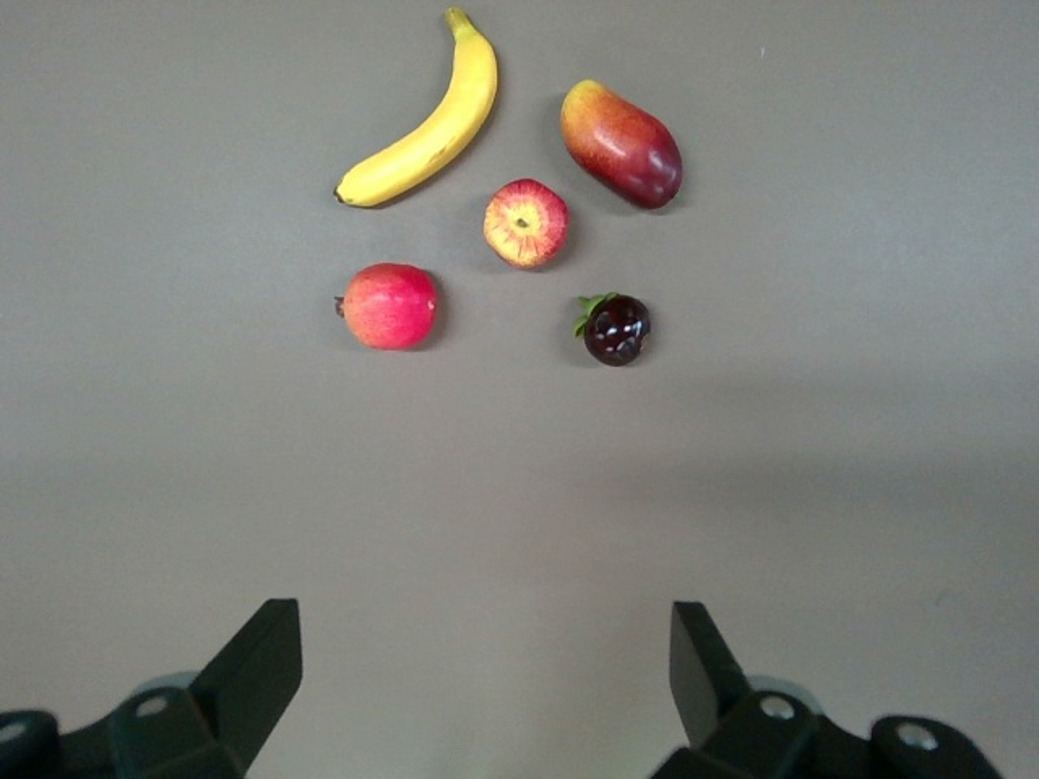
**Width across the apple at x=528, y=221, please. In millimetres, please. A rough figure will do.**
69mm.

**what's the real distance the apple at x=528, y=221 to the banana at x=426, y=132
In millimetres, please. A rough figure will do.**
125mm.

